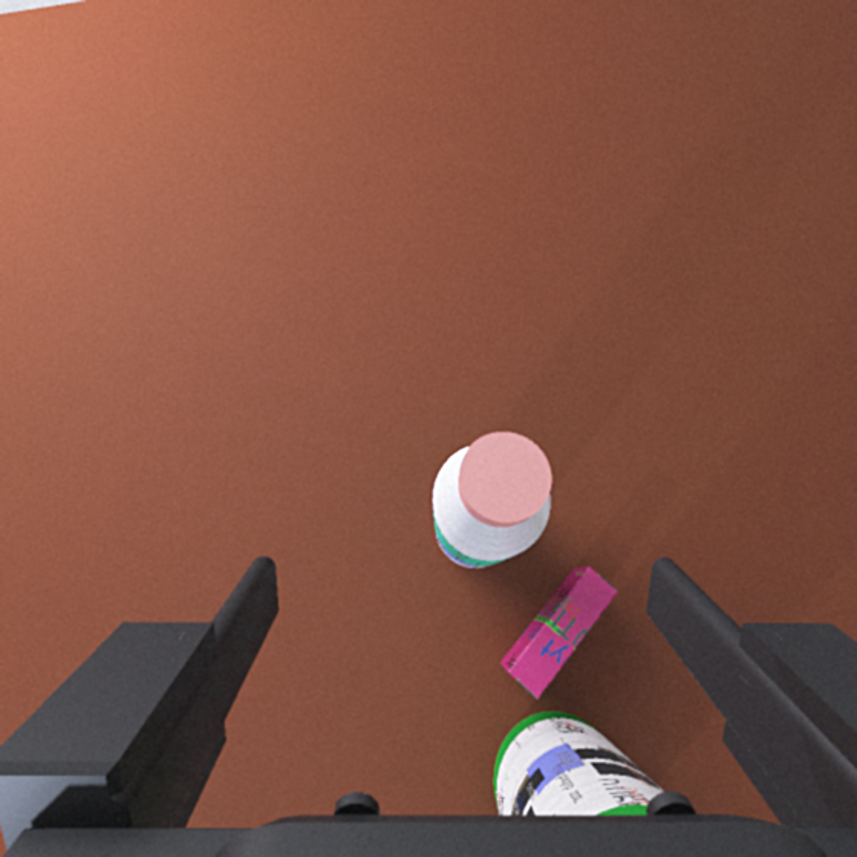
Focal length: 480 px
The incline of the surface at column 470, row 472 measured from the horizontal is 0 degrees.
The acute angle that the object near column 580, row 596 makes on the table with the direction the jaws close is 48 degrees.
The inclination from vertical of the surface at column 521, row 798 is 0 degrees.
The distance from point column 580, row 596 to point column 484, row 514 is 4.9 inches.
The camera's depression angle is 72 degrees.
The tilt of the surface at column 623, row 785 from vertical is 0 degrees.
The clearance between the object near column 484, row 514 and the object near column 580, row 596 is 1.3 inches.
